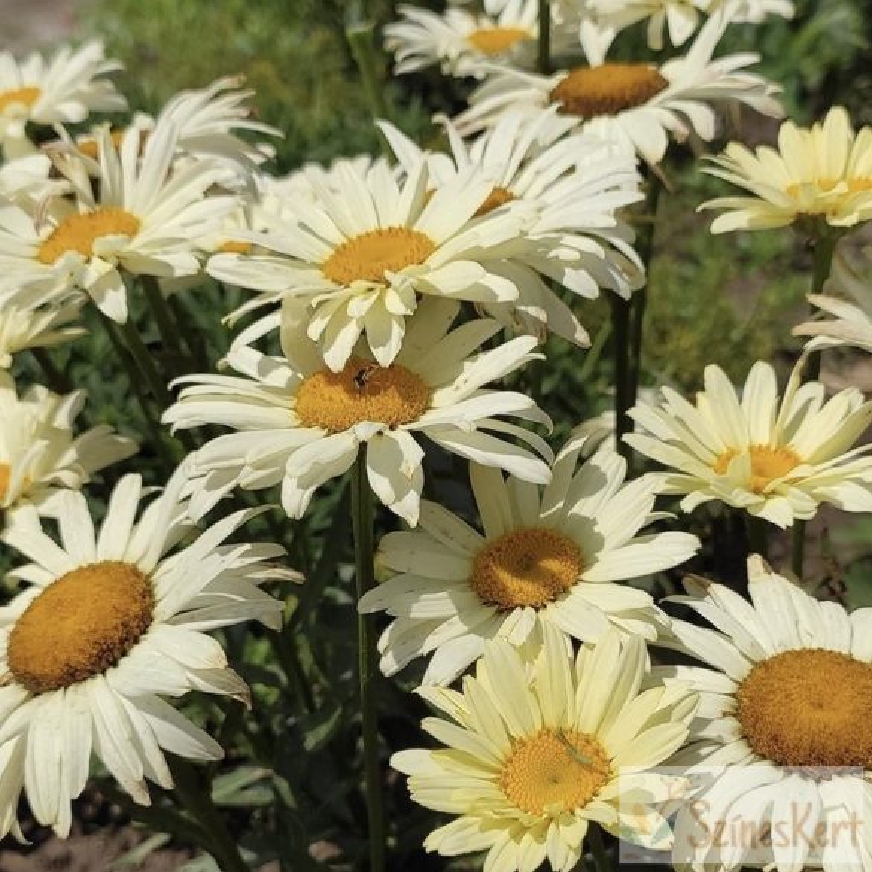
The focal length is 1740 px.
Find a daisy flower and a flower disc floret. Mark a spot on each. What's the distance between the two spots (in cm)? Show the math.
Daisy flower: at (358, 412), depth ≈ 34.8 cm
Flower disc floret: at (81, 625), depth ≈ 35.5 cm
Offset across the image ≈ 7.1 cm
Depth offset = 35.5 - 34.8 = 0.7 cm
Straight-line distance = sqrt(offset across the image^2 + depth offset^2) = sqrt(7.1^2 + 0.7^2) = 7.1 cm
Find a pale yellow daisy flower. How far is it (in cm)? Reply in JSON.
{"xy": [523, 565], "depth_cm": 35.9}
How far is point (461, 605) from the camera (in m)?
0.36
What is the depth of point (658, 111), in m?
0.45
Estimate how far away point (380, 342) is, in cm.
34.9
